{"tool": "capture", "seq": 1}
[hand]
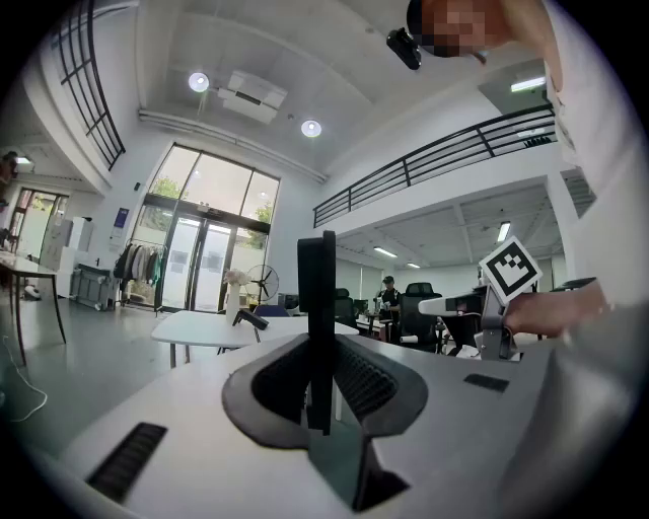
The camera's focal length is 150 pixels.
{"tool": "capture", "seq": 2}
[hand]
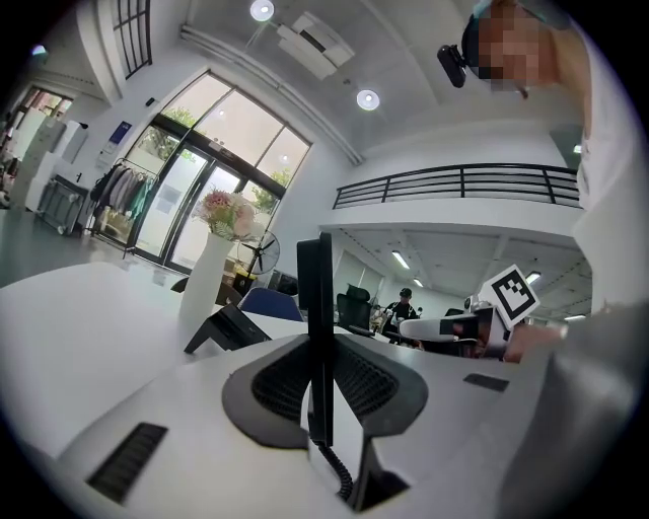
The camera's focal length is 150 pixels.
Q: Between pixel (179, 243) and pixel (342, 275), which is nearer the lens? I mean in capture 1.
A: pixel (179, 243)
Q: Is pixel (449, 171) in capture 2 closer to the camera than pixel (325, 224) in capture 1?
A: yes
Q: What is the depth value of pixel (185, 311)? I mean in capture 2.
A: 31 centimetres
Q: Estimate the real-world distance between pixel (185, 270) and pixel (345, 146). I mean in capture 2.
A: 511 centimetres
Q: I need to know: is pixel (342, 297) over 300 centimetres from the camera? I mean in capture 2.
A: no
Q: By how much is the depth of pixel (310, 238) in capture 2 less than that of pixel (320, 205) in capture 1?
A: 79 centimetres
